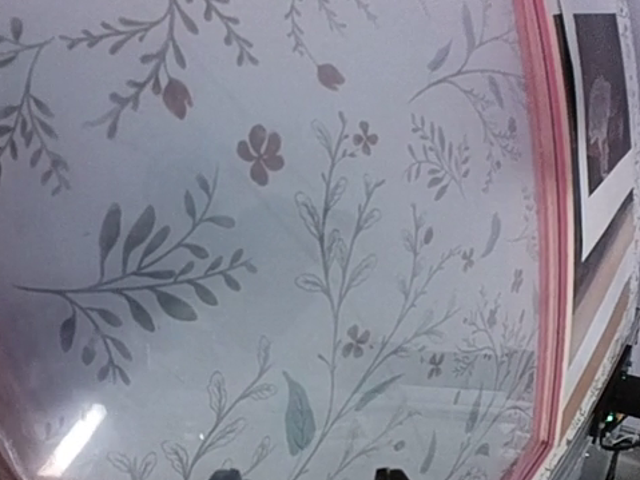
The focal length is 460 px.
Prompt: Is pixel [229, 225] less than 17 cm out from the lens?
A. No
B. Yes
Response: B

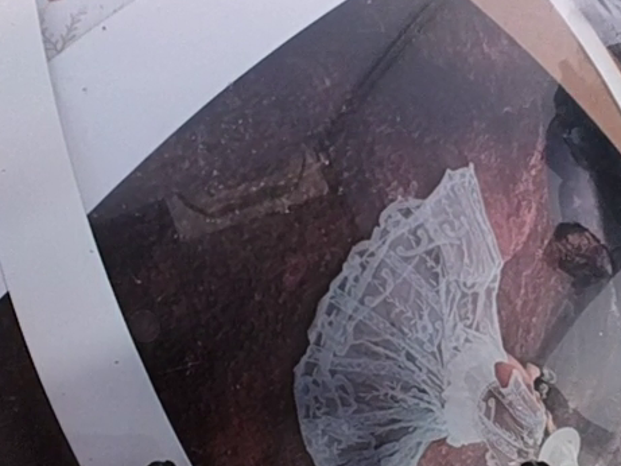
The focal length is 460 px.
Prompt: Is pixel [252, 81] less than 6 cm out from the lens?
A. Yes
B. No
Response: B

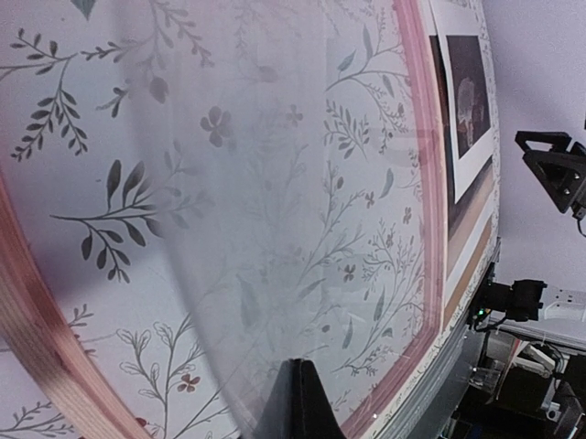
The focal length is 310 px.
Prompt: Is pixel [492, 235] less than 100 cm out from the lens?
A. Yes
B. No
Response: A

